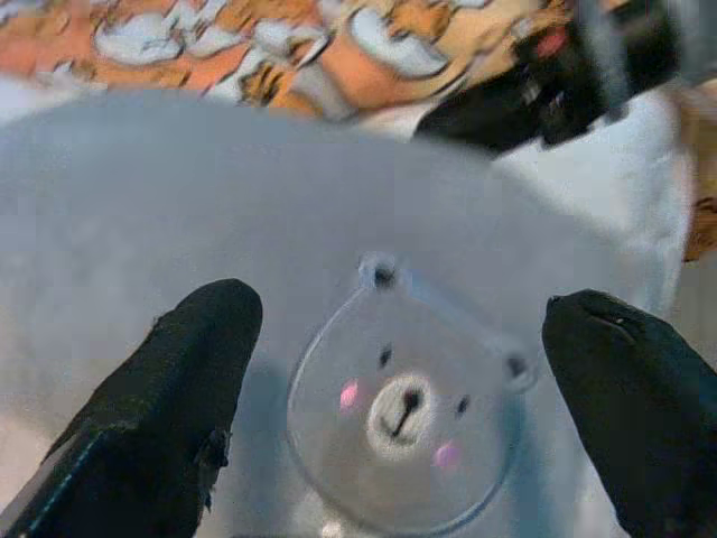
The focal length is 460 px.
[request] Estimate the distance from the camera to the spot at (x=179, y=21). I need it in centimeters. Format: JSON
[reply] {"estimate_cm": 65.4}
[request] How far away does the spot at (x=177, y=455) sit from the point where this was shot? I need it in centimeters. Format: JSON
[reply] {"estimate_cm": 6.6}
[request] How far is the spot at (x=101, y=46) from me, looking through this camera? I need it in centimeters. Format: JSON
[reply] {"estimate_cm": 62.0}
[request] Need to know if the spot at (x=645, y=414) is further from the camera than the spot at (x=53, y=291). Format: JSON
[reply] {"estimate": false}
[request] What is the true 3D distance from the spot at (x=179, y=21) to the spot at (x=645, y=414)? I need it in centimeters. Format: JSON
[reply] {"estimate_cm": 75.9}
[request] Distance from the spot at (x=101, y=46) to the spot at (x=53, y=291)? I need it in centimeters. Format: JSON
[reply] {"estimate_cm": 61.1}
